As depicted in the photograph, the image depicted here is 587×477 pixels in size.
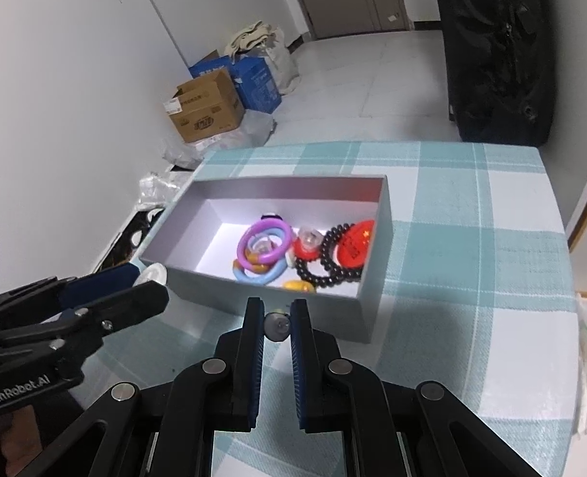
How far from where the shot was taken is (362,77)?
4.638ft

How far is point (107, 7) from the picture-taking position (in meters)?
0.741

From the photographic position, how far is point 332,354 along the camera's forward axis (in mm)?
88

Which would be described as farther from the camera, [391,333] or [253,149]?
[253,149]

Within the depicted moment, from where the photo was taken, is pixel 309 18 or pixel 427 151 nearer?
pixel 427 151

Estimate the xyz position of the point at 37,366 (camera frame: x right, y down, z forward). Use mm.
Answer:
(-91, 48, 71)

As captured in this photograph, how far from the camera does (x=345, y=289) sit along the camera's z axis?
21.9cm

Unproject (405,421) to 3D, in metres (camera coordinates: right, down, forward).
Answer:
(0.030, 0.049, 0.065)

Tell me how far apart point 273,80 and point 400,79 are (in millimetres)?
654

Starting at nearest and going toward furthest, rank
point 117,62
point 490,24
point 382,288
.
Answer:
point 382,288 → point 490,24 → point 117,62

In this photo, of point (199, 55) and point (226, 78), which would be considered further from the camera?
point (199, 55)

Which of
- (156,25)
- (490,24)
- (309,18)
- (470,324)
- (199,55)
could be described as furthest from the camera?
(309,18)

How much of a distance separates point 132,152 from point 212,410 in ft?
4.011

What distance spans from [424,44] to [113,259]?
2.162 metres

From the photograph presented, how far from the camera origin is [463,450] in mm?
49

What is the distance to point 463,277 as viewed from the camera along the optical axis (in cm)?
19.4

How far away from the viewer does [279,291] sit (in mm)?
165

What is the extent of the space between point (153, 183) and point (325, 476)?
44.84 inches

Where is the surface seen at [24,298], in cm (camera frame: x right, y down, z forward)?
(-16.2, 3.9, 12.4)

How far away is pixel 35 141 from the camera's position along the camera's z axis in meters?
0.673

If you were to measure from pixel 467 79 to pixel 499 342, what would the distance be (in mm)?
392

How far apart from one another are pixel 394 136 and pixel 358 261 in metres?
0.956

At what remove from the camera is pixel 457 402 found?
61mm
